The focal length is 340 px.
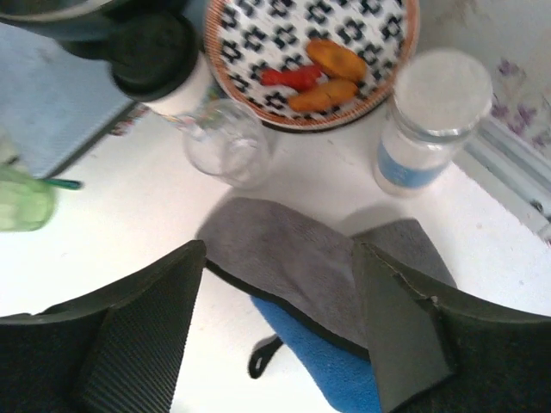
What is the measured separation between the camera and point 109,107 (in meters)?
0.375

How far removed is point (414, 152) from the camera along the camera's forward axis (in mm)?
226

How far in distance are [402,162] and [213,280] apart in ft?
0.727

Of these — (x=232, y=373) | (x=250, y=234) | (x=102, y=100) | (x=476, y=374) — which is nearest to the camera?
(x=476, y=374)

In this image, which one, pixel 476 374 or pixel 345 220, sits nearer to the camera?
pixel 476 374

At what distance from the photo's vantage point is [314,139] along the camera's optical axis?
1.207 feet

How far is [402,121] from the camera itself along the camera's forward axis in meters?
0.205

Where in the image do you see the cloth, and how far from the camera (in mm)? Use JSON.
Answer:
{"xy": [284, 249], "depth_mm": 290}

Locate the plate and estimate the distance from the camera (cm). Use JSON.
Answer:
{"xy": [258, 34], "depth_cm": 36.0}

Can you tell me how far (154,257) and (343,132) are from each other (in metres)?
0.249

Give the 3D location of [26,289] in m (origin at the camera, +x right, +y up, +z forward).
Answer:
(-0.302, -0.097, 0.400)

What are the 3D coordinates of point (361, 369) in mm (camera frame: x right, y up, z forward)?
(67, -129, 269)

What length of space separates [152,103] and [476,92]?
0.256m

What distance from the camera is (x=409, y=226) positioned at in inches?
11.05

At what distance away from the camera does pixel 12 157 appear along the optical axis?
0.446 m

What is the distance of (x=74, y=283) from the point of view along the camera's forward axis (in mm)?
389

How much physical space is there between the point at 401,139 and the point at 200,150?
0.615ft

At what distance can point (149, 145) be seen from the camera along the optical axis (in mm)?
411
